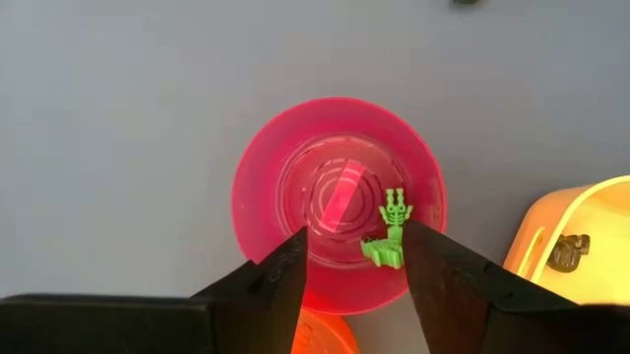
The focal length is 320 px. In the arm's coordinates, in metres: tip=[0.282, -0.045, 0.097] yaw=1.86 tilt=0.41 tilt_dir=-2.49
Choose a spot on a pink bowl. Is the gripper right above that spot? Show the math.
Pink bowl: pixel (339, 201)
Where the gripper would land: (358, 213)
Gap right in the picture ≈ -0.012 m
Gap up in the picture ≈ 0.009 m
Picture right, in the arm's axes = (cos(yaw), sin(yaw)) = (cos(1.86), sin(1.86)) = (-0.285, 0.958)
Picture up, in the arm's axes = (-sin(yaw), cos(yaw)) = (-0.958, -0.285)
Move = gap right * picture right + gap up * picture up = -0.012 * (-0.285, 0.958) + 0.009 * (-0.958, -0.285) = (-0.005, -0.014) m
Goal = tip + move = (0.282, -0.045) + (-0.005, -0.014) = (0.277, -0.059) m
Length of the move = sqrt((-0.005)^2 + (-0.014)^2) = 0.015 m
Lined up (within 0.02 m)? 0.015 < 0.02, so yes
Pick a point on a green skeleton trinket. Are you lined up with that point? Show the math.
Green skeleton trinket: pixel (391, 231)
Where the gripper would land: (358, 213)
Gap right in the picture ≈ 0.021 m
Gap up in the picture ≈ -0.009 m
Picture right, in the arm's axes = (cos(yaw), sin(yaw)) = (cos(1.86), sin(1.86)) = (-0.285, 0.958)
Picture up, in the arm's axes = (-sin(yaw), cos(yaw)) = (-0.958, -0.285)
Move = gap right * picture right + gap up * picture up = 0.021 * (-0.285, 0.958) + (-0.009) * (-0.958, -0.285) = (0.003, 0.023) m
Goal = tip + move = (0.282, -0.045) + (0.003, 0.023) = (0.285, -0.022) m
Length of the move = sqrt(0.003^2 + 0.023^2) = 0.023 m
Lined up (within 0.02 m)? 0.023 >= 0.02, so no
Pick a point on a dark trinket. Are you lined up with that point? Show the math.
Dark trinket: pixel (569, 250)
Where the gripper would land: (358, 213)
Gap right in the picture ≈ 0.120 m
Gap up in the picture ≈ -0.019 m
Picture right, in the arm's axes = (cos(yaw), sin(yaw)) = (cos(1.86), sin(1.86)) = (-0.285, 0.958)
Picture up, in the arm's axes = (-sin(yaw), cos(yaw)) = (-0.958, -0.285)
Move = gap right * picture right + gap up * picture up = 0.120 * (-0.285, 0.958) + (-0.019) * (-0.958, -0.285) = (-0.016, 0.120) m
Goal = tip + move = (0.282, -0.045) + (-0.016, 0.120) = (0.266, 0.075) m
Length of the move = sqrt((-0.016)^2 + 0.120^2) = 0.121 m
Lined up (within 0.02 m)? 0.121 >= 0.02, so no
